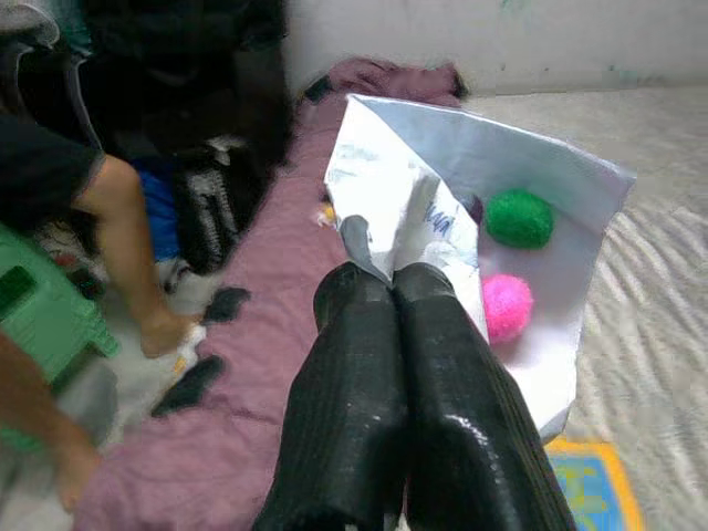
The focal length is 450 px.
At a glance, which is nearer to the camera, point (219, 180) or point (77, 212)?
point (77, 212)

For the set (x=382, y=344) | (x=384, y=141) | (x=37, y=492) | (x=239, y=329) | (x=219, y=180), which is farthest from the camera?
(x=219, y=180)

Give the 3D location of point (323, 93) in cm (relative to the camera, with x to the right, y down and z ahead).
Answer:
(-8.2, -49.0, 130.9)

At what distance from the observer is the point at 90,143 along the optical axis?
3.580 feet

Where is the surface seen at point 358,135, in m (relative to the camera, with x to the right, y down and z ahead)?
(0.002, -0.030, 0.107)

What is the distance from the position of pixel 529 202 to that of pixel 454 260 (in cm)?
3.1

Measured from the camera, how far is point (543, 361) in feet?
0.443

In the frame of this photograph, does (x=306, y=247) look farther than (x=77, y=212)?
No

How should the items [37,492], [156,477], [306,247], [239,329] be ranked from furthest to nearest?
[37,492] > [306,247] > [239,329] > [156,477]

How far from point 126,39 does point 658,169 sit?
115.3cm

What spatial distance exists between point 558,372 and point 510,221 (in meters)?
0.047

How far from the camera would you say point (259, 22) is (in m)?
1.020

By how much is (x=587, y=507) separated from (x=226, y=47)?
40.91 inches

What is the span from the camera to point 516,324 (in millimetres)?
132

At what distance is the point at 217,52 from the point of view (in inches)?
40.23

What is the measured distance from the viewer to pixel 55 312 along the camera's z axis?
3.189 feet

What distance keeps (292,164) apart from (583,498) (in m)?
0.818

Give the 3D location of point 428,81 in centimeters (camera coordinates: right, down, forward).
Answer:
(21.4, -50.1, 124.7)

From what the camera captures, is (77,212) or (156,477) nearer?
(156,477)

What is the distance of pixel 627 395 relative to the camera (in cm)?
47.5

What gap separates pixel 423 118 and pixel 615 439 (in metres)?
0.451

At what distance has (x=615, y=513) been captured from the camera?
14.59 inches

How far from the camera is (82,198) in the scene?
907 millimetres
